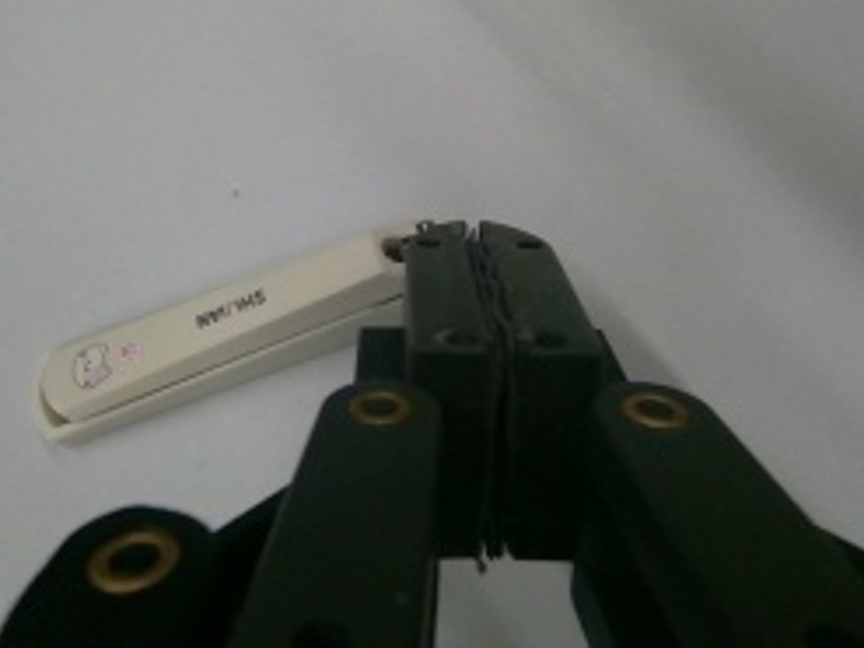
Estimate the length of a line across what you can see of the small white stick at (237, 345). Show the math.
True span ≈ 1.6 cm
Endpoints: (217, 289), (250, 378)
Span in the image = √((250 − 217)² + (378 − 289)²) = 95 px
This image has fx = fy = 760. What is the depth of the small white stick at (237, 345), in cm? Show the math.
Depth = focal length × true span ÷ span in the image = 760 × 1.6 ÷ 95 = 12.8 cm
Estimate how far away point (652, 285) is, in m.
0.12
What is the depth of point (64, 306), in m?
0.14
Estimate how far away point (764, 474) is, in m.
0.06
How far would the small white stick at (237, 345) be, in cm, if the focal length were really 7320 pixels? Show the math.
Depth = focal length × true span ÷ span in the image = 7320 × 1.6 ÷ 95 = 123.3 cm
